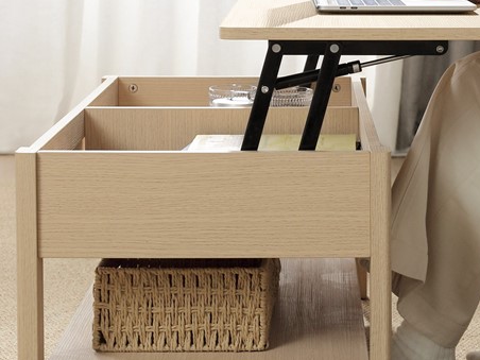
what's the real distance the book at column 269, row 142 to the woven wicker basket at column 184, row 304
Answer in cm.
27.8cm
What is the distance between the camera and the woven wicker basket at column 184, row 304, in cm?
213.6cm or so.
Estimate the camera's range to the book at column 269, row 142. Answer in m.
The book at column 269, row 142 sits about 2.264m away.
